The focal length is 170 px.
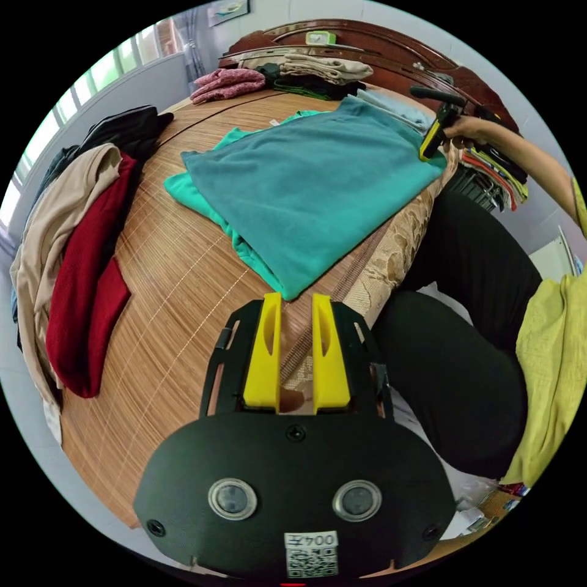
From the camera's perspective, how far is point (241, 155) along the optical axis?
0.751ft

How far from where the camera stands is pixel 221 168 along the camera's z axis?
21.8cm

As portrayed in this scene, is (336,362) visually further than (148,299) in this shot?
No

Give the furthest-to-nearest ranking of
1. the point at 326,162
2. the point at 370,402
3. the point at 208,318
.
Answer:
the point at 326,162, the point at 208,318, the point at 370,402

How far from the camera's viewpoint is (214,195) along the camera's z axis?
8.17 inches

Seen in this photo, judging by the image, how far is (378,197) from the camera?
232 mm

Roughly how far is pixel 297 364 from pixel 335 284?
0.100 metres

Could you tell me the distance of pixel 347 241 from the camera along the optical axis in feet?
0.680

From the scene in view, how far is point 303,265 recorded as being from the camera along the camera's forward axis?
0.195 meters

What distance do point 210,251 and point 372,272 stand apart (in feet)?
0.720

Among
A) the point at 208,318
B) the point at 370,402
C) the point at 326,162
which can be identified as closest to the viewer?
the point at 370,402

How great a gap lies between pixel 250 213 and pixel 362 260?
6.14 inches

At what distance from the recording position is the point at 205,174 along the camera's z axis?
215 mm

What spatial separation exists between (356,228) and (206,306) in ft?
0.718

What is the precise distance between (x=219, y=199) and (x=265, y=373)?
237 millimetres

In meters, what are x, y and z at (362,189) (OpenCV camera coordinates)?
(0.108, -0.173, 0.233)

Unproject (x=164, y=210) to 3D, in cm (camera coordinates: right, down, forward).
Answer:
(-24.7, -16.5, 24.5)

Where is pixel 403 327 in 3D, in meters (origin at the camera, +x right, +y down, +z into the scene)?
(0.146, 0.039, 0.202)

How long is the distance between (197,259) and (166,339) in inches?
4.51

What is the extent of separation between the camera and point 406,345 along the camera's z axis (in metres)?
0.194

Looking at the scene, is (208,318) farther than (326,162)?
No

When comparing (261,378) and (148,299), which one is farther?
(148,299)

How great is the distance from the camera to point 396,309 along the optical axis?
0.216m
